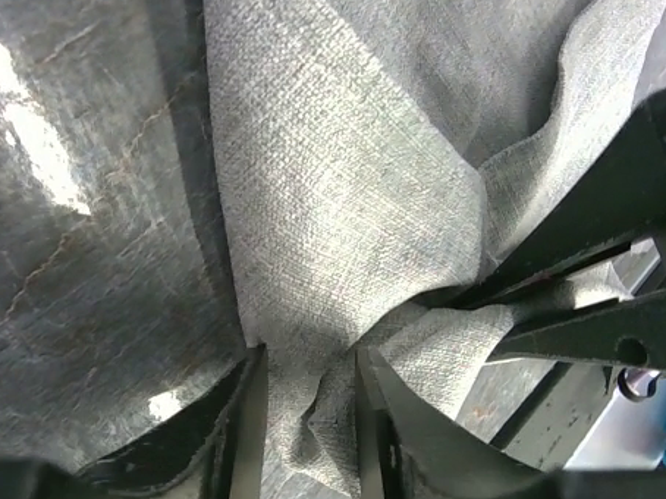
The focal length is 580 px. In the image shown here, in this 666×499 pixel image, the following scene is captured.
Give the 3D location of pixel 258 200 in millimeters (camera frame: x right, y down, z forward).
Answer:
(-16, -10, 123)

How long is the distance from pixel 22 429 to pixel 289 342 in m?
0.06

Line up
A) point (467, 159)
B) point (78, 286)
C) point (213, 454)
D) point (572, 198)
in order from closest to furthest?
point (213, 454), point (78, 286), point (572, 198), point (467, 159)

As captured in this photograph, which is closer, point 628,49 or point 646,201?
point 646,201

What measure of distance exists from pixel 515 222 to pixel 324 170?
0.11 meters

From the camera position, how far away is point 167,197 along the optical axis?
121 millimetres

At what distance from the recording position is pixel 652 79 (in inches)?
12.70

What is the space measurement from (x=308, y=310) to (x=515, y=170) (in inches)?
4.20

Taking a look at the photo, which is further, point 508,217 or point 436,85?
point 508,217

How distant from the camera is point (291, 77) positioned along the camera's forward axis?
11.3 centimetres

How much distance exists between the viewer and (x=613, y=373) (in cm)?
44.8

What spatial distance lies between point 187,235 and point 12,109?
4.4 cm

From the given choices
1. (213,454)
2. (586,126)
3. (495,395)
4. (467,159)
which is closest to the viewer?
(213,454)

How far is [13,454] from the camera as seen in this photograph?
111mm

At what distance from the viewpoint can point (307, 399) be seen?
0.498 feet

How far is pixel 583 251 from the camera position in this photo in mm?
147

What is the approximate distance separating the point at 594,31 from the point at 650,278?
216 mm

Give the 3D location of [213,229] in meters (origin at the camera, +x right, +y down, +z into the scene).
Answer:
(-0.028, -0.004, 0.133)

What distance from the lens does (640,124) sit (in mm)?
115

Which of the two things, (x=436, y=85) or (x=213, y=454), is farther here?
(x=436, y=85)

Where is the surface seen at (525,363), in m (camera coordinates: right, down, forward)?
(0.107, 0.063, 0.317)

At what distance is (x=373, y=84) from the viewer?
123mm
